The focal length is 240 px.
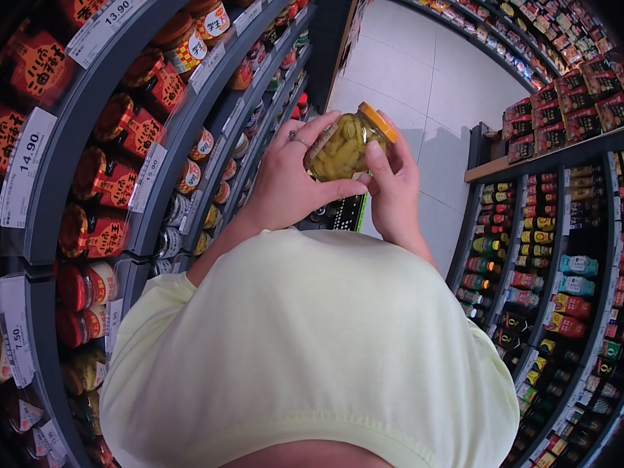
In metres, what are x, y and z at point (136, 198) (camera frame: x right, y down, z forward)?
(-0.237, -0.049, 0.257)

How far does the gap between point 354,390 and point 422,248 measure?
19.2 centimetres

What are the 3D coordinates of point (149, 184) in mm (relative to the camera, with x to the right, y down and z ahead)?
(-234, -72, 280)

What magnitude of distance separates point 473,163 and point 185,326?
203.3 centimetres

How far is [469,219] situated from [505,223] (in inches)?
12.13

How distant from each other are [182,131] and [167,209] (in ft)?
0.533

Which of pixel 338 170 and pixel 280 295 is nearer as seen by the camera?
pixel 280 295

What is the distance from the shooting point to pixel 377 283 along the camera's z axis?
7.41 inches

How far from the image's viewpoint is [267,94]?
0.677 meters

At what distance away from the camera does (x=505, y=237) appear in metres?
1.162

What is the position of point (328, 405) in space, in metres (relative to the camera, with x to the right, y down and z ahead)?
(0.011, 0.108, 0.123)

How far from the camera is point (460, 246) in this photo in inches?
56.48

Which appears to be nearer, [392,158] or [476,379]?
[476,379]

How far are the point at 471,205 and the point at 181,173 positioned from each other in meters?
1.753

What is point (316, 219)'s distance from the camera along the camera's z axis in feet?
4.174

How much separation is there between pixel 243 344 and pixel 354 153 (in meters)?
0.196

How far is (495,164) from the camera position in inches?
48.86

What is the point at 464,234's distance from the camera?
1440mm

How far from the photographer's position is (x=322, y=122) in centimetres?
22.8

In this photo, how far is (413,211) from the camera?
248 mm
